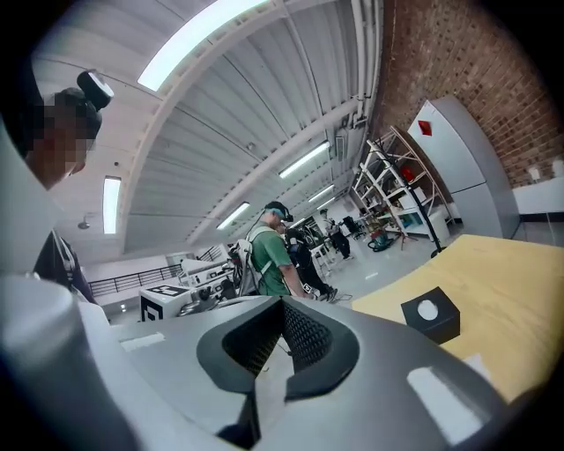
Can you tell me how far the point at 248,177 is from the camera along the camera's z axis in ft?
8.756

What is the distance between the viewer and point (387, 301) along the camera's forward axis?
37.3 centimetres

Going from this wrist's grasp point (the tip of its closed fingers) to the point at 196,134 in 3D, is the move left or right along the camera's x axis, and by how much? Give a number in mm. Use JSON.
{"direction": "left", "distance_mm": 1105}

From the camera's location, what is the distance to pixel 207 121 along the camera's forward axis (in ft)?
4.147

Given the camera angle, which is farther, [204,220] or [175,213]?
[204,220]

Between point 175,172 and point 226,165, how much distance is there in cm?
84.2

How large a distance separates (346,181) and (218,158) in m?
4.680

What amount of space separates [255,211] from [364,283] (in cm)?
385.1

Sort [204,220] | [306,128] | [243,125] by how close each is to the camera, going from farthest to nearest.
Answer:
[204,220], [306,128], [243,125]

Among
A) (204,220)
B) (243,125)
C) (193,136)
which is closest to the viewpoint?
(193,136)

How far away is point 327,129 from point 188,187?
3028mm

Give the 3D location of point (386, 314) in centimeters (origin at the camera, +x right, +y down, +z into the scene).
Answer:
(33.6, 27.6, 31.9)

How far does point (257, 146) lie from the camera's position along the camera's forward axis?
2.089 m

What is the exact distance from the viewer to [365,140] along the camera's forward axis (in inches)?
105.98

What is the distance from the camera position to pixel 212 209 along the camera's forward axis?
3.093 meters

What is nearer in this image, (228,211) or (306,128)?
(306,128)

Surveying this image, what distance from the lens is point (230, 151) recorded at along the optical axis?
1893 mm

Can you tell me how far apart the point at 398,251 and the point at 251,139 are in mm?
3318

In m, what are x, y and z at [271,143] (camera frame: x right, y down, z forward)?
(-0.187, -1.567, 2.162)

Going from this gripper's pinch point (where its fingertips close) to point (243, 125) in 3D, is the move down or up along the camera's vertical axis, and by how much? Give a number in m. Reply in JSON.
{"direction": "up", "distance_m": 1.542}

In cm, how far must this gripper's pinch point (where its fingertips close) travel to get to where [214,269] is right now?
451.5

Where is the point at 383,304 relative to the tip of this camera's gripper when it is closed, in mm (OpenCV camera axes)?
(372, 217, 266)

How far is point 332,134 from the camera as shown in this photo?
8.519 ft

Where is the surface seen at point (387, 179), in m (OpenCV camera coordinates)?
(2.461, -1.179, 2.535)

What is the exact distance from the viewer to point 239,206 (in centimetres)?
303.5

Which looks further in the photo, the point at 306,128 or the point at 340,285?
the point at 340,285

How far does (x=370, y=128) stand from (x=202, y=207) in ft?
13.904
